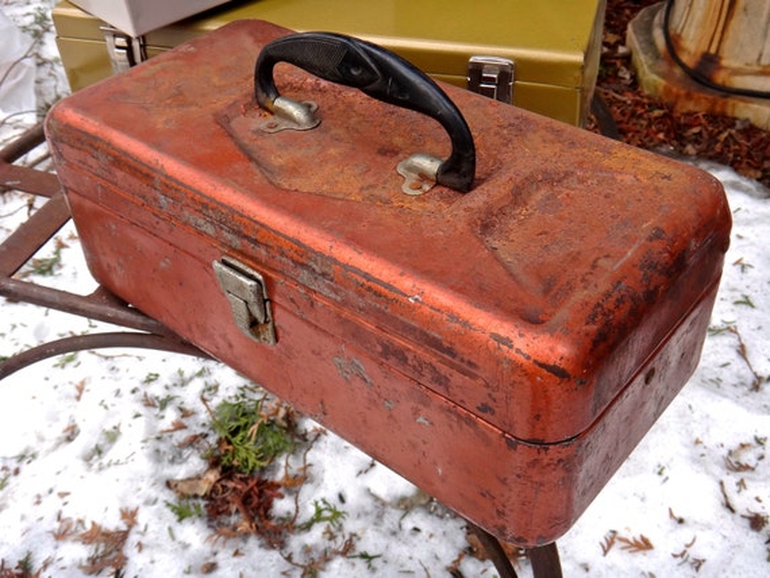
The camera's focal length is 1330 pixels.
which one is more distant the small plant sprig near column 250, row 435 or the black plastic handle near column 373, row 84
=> small plant sprig
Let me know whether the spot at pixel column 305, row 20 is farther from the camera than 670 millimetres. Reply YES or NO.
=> YES
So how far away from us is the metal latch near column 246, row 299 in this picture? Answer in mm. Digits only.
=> 649
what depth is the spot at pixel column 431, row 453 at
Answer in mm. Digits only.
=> 624
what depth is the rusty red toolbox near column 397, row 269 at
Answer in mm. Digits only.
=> 588
